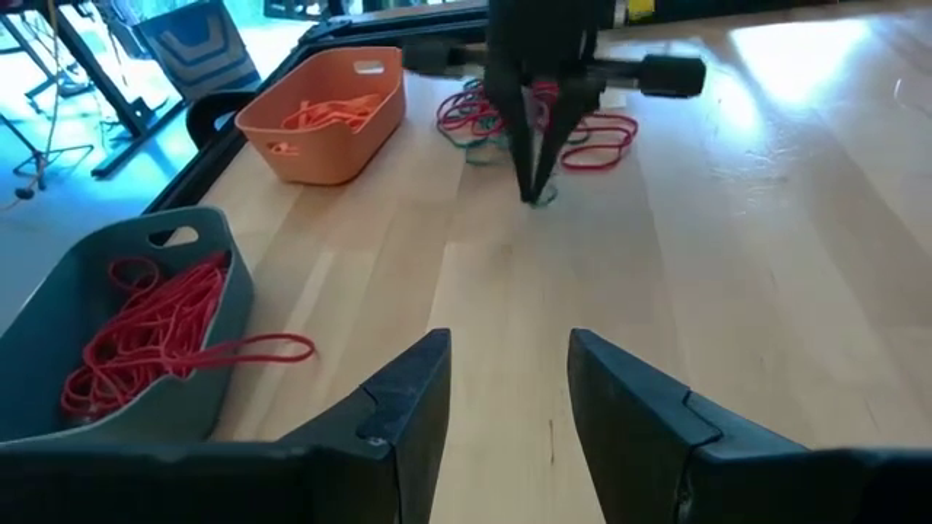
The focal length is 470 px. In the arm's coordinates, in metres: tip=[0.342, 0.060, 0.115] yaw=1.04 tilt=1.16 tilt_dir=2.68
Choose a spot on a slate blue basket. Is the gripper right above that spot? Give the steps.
Slate blue basket: pixel (76, 300)
Going straight down, the gripper lands: below the image
Offset right in the image ≈ -0.271 m
Offset up in the image ≈ 0.128 m
Image right, in the arm's axes = (cos(yaw), sin(yaw)) = (cos(1.04), sin(1.04)) = (0.506, 0.862)
Image up, in the arm's axes = (-sin(yaw), cos(yaw)) = (-0.862, 0.506)
Move = offset right × image right + offset up × image up = -0.271 × (0.506, 0.862) + 0.128 × (-0.862, 0.506) = (-0.247, -0.169) m
Goal = tip + move = (0.342, 0.060) + (-0.247, -0.169) = (0.095, -0.109) m
Length of the move = √((-0.247)² + (-0.169)²) = 0.299 m
Lined up (within 0.02 m)? 0.299 ≥ 0.02, so no
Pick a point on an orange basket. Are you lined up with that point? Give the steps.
Orange basket: pixel (318, 155)
Going straight down, the gripper lands: below the image
Offset right in the image ≈ -0.146 m
Offset up in the image ≈ 0.267 m
Image right, in the arm's axes = (cos(yaw), sin(yaw)) = (cos(1.04), sin(1.04)) = (0.506, 0.862)
Image up, in the arm's axes = (-sin(yaw), cos(yaw)) = (-0.862, 0.506)
Move = offset right × image right + offset up × image up = -0.146 × (0.506, 0.862) + 0.267 × (-0.862, 0.506) = (-0.304, 0.009) m
Goal = tip + move = (0.342, 0.060) + (-0.304, 0.009) = (0.038, 0.069) m
Length of the move = √((-0.304)² + 0.009²) = 0.304 m
Lined up (within 0.02 m)? 0.304 ≥ 0.02, so no
